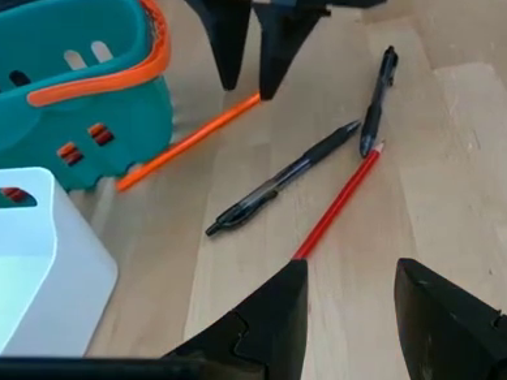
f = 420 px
Query: If the red pencil seen at (361,172) started tipping sideways toward the black pen seen at (246,207), which side of the red pencil seen at (361,172), left or right as the camera sees it, would need a brace?
(A) right
(B) left
Result: B
Query: If the photo is flipped horizontally, on which side of the red pencil seen at (361,172) would the black pen seen at (246,207) appear: right or left?
(A) left
(B) right
Result: B
